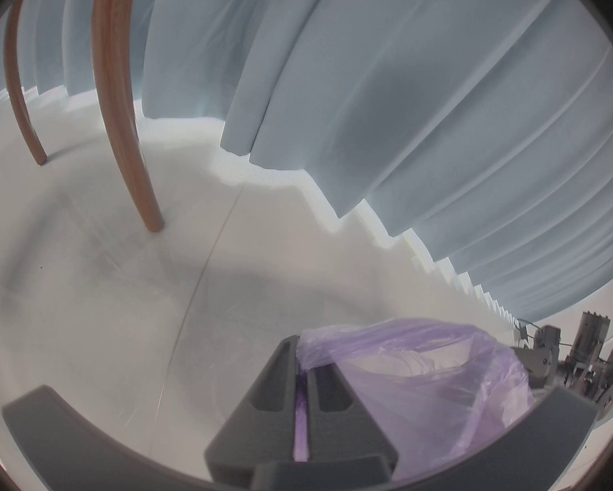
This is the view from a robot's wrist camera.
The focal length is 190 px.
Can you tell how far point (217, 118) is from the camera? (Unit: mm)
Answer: 340
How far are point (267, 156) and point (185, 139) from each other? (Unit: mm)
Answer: 204
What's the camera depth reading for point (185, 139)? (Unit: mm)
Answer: 325
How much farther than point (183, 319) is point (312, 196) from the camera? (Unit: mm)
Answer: 224
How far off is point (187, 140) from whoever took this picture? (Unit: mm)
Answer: 326
